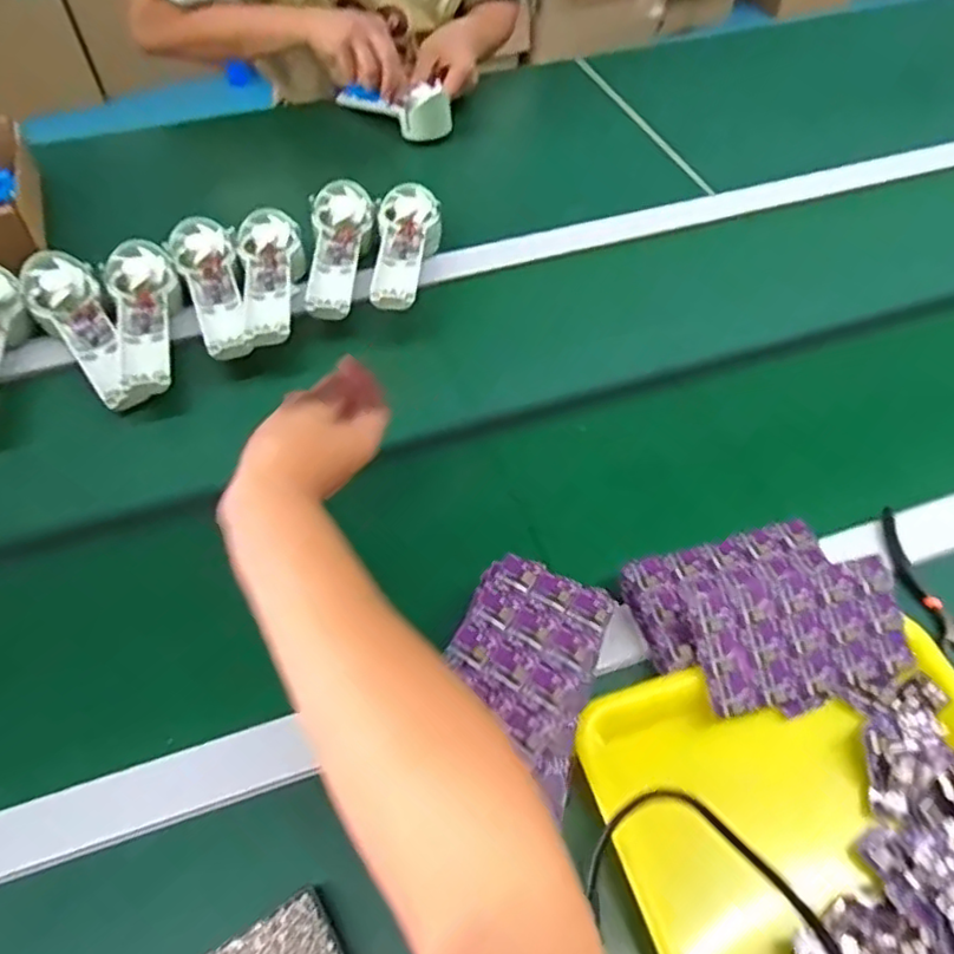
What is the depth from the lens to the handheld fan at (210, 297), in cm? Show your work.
Edges: (187, 218), (243, 357)
Actual size parallel to the image plane ≈ 14.4 cm
Apparent size = √((243 − 187)² + (357 − 218)²) = 150 px
Focal length ≈ 730 px
Distance = focal length × actual size / apparent size = 730 × 14.4 / 150 = 70.1 cm
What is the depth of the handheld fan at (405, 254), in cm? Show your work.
Edges: (412, 182), (398, 311)
Actual size parallel to the image plane ≈ 13.1 cm
Apparent size = √((412 − 398)² + (311 − 182)²) = 130 px
Distance = focal length × actual size / apparent size = 730 × 13.1 / 130 = 73.6 cm
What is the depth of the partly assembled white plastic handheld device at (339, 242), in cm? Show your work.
Edges: (344, 179), (334, 320)
Actual size parallel to the image plane ≈ 14.4 cm
Apparent size = √((344 − 334)² + (320 − 179)²) = 141 px
Distance = focal length × actual size / apparent size = 730 × 14.4 / 141 = 74.6 cm
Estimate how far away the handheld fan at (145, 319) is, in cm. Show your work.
Edges: (132, 238), (161, 393)
Actual size parallel to the image plane ≈ 14.8 cm
Apparent size = √((161 − 132)² + (393 − 238)²) = 158 px
Distance = focal length × actual size / apparent size = 730 × 14.8 / 158 = 68.4 cm
